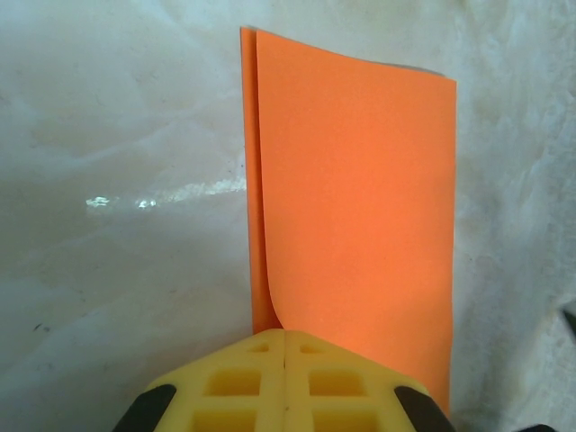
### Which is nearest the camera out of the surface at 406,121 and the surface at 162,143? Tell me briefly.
The surface at 162,143.

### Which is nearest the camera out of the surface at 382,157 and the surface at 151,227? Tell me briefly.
The surface at 151,227.

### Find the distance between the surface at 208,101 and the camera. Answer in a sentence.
It's roughly 79 mm from the lens.

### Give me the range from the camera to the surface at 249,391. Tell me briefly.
Approximately 73 mm.

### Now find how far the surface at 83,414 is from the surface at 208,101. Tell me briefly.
About 69 mm apart.

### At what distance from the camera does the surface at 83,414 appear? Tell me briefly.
67 mm.

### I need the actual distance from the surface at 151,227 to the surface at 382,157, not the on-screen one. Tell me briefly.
Just about 78 mm.

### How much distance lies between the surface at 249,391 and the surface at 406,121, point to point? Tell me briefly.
Around 101 mm.

